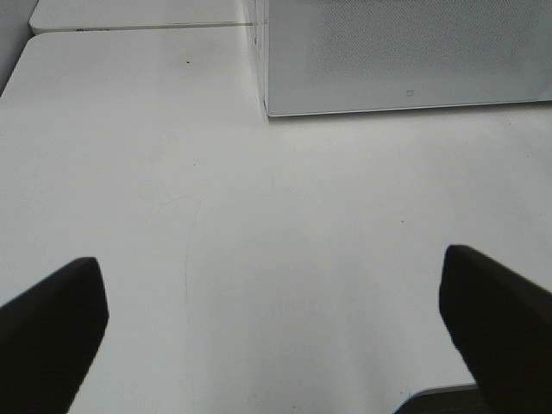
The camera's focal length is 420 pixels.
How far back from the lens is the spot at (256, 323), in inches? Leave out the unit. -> 15.0
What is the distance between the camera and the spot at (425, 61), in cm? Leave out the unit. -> 51.2
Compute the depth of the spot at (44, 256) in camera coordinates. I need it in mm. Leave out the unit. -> 422
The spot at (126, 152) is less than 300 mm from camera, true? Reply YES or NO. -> NO.
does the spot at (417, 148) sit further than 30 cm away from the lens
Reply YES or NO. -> YES.
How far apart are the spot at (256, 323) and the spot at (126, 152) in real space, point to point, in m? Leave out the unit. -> 0.271
